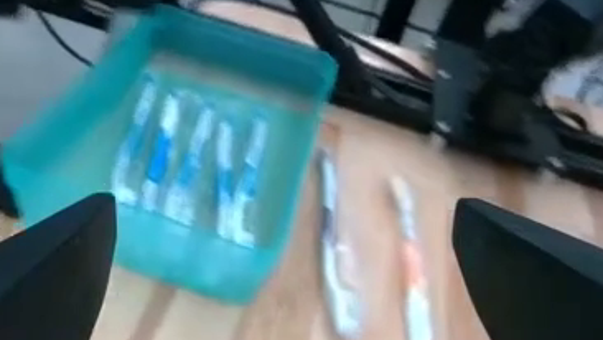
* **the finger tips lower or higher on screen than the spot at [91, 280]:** Higher.
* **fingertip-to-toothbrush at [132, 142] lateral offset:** Left 9.7 centimeters.
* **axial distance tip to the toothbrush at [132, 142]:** 31.0 centimeters.
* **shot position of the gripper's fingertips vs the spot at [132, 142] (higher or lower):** Lower.
